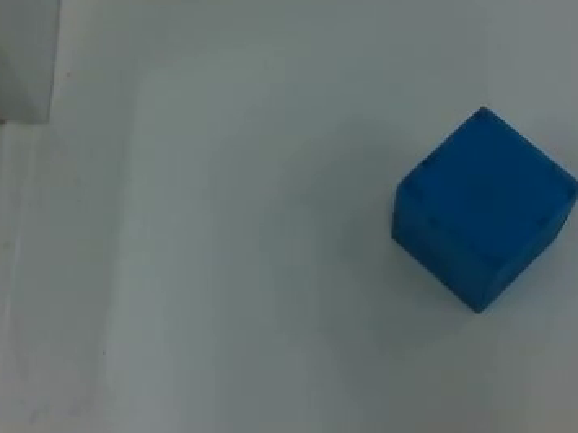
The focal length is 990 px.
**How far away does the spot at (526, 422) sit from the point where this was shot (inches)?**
14.7 in

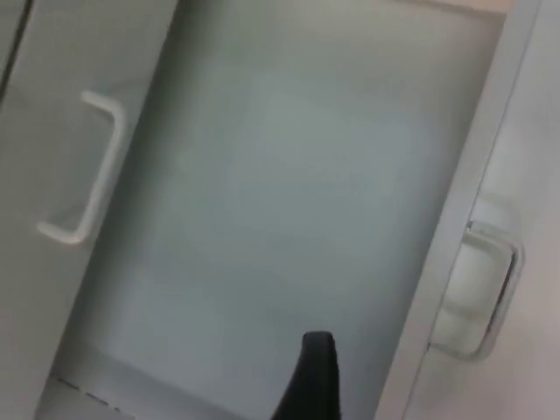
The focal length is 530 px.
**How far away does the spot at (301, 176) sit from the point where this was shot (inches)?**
13.6 in

